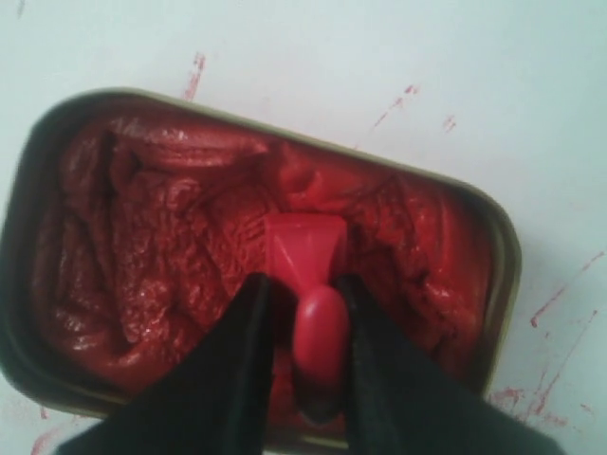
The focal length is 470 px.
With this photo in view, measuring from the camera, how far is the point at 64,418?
0.388 feet

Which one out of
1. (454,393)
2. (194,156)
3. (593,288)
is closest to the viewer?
(454,393)

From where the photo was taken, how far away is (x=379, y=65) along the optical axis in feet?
0.38

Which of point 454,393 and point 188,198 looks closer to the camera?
point 454,393

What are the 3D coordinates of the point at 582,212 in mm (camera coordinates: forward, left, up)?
(125, -74, -1)

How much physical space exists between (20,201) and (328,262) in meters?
0.07

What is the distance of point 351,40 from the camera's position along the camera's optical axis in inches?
4.48

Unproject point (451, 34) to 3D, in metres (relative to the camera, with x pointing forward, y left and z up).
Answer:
(0.116, -0.037, 0.043)

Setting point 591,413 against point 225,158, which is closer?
point 225,158

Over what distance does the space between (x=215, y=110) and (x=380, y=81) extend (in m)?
0.04

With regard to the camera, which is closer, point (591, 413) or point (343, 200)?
point (343, 200)

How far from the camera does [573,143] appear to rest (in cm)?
12.2

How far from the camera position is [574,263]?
0.13 metres

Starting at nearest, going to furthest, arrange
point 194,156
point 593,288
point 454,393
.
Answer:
point 454,393 < point 194,156 < point 593,288

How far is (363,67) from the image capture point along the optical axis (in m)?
0.12

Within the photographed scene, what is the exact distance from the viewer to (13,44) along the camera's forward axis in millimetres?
108

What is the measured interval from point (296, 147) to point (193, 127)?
2.3 cm

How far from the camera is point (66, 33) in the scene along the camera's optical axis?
108 mm

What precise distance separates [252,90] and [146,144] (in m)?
0.03

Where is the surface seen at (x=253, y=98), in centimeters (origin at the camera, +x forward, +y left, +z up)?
(11.4, 1.2, 2.7)

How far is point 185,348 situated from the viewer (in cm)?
10.8

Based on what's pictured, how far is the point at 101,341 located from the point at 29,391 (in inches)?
0.68
